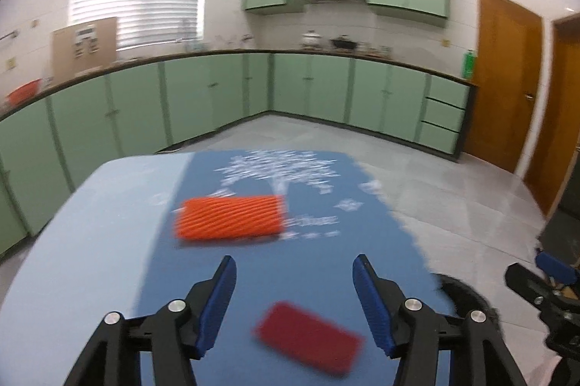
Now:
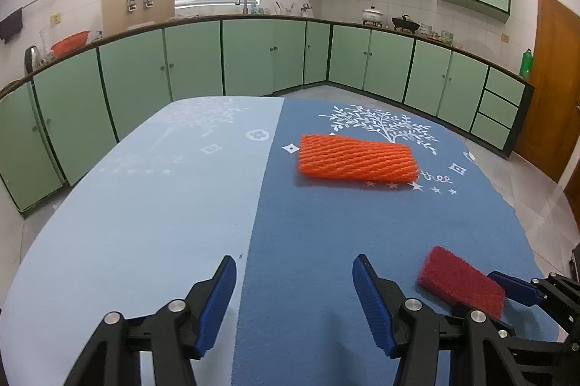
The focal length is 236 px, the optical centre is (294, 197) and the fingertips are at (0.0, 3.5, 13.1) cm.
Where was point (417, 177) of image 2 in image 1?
[286, 227]
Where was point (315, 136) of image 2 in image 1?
[194, 200]
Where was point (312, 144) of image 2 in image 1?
[190, 209]
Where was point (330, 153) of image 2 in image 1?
[203, 216]
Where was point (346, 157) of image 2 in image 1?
[216, 218]
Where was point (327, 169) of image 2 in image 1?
[199, 232]
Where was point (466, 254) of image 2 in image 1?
[317, 304]
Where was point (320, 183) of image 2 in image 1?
[195, 243]
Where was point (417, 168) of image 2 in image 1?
[284, 219]
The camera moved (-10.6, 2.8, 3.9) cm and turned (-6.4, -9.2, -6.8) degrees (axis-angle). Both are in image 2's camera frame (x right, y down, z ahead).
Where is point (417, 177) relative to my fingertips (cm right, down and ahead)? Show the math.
In image 1: (286, 227)
Lens distortion: too large to triangulate
Estimated depth ≈ 24.2 cm
Right of the camera ≈ 13.9 cm
Down from the camera ≈ -2.3 cm
From the fingertips = (right, down, depth) − fingertips = (13.9, -2.3, 24.2) − (0.0, 3.5, 13.1) = (13.9, -5.8, 11.1) cm
Between the fingers? no
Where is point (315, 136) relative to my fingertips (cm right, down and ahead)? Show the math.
In image 1: (194, 200)
Lens distortion: too large to triangulate
Estimated depth ≈ 26.3 cm
Right of the camera ≈ 2.4 cm
Down from the camera ≈ -7.0 cm
From the fingertips = (right, down, depth) − fingertips = (2.4, -7.0, 26.3) − (0.0, 3.5, 13.1) = (2.4, -10.5, 13.2) cm
Between the fingers? no
